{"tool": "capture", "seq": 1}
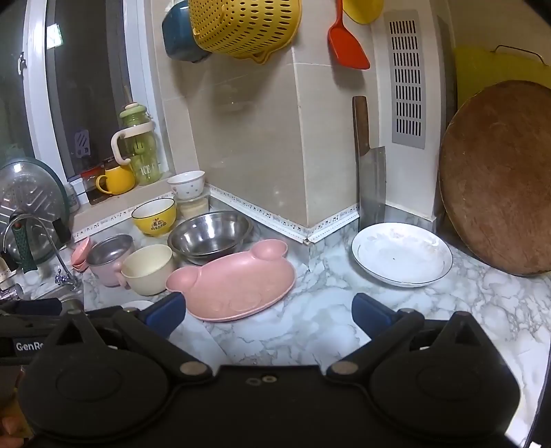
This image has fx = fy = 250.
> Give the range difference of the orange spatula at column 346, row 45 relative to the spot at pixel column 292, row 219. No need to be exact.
-15 centimetres
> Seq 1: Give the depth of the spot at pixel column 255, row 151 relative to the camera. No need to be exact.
49 centimetres
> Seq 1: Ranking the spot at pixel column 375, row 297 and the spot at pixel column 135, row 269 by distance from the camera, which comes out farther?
the spot at pixel column 135, row 269
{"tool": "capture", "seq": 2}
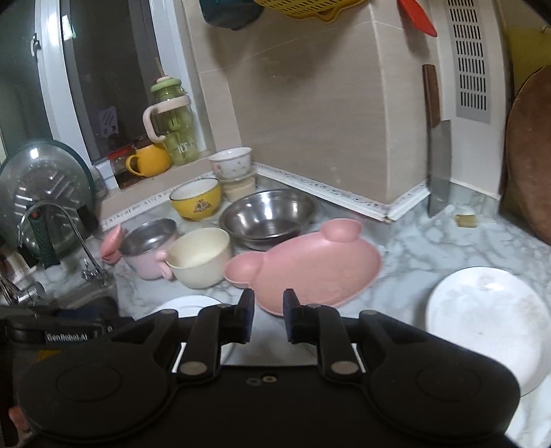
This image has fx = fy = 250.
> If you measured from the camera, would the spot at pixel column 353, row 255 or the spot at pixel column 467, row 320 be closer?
the spot at pixel column 467, row 320
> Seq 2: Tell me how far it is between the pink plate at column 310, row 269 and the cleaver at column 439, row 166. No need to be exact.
33 centimetres
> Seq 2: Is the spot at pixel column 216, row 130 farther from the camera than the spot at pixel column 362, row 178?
yes
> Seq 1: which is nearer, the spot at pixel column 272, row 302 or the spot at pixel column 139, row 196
the spot at pixel column 272, row 302
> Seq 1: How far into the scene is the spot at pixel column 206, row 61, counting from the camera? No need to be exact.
50 centimetres
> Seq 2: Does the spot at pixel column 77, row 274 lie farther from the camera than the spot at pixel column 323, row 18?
yes
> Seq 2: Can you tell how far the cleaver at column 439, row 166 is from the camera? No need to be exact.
41 centimetres
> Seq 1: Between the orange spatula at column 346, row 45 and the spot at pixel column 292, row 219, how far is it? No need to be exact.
34 centimetres
